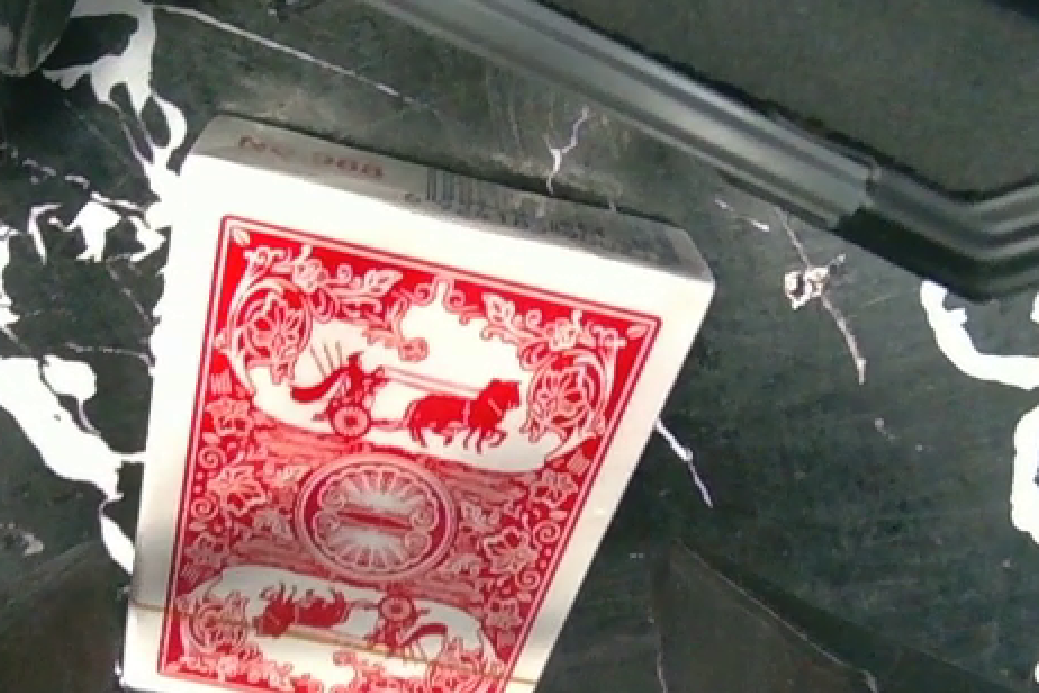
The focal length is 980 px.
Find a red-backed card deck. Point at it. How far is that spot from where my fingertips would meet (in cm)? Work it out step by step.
Where the fingertips would meet: at (387, 562), depth: about 14.9 cm
Red-backed card deck: at (421, 343), depth: about 12.2 cm
Ahead = object depth - fingertip depth = 12.2 - 14.9 = -2.7 cm
Right of the fingertips: about 0.5 cm
Down from the fingertips: about -3.1 cm
Straight-line distance = sqrt(ahead^2 + right^2 + down^2) = sqrt((-2.7)^2 + 0.5^2 + (-3.1)^2) = 4.1 cm
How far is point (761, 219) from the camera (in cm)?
13.1
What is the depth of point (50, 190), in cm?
13.3
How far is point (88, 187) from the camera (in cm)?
13.2
